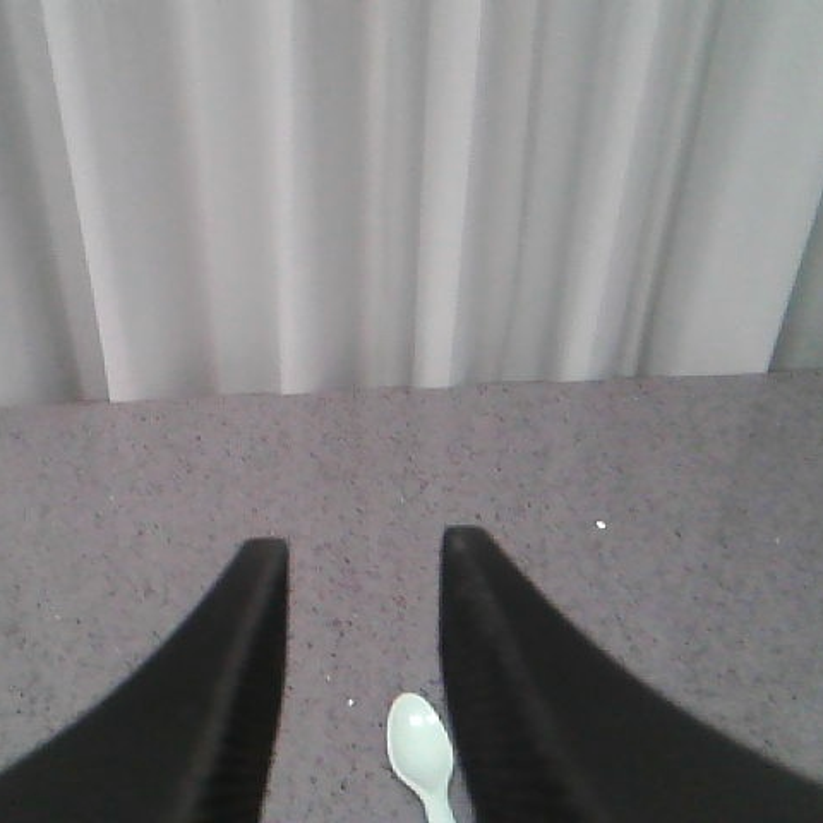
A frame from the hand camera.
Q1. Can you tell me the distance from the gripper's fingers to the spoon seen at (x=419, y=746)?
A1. around 36.1 centimetres

